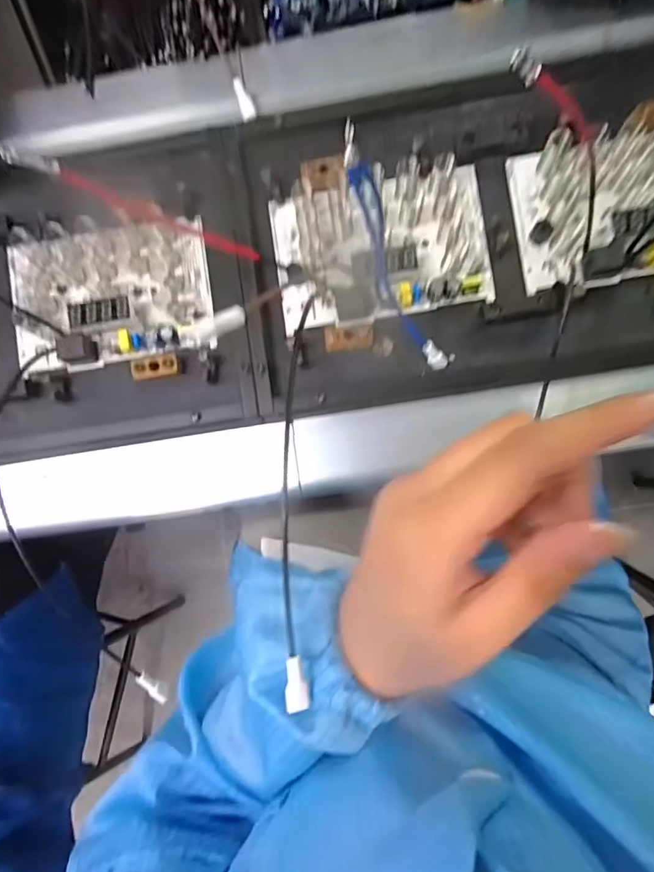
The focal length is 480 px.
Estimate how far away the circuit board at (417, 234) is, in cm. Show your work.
Edges: (274, 254), (483, 221)
Actual size: about 13.4 cm
Apparent size = sqrt((483 - 274)^2 + (254 - 221)^2) = 212 px
Depth = focal length * actual size / apparent size = 480 * 13.4 / 212 = 30.3 cm
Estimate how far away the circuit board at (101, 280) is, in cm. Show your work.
Edges: (11, 295), (211, 293)
Actual size: about 13.2 cm
Apparent size = sqrt((211 - 11)^2 + (295 - 293)^2) = 200 px
Depth = focal length * actual size / apparent size = 480 * 13.2 / 200 = 31.7 cm
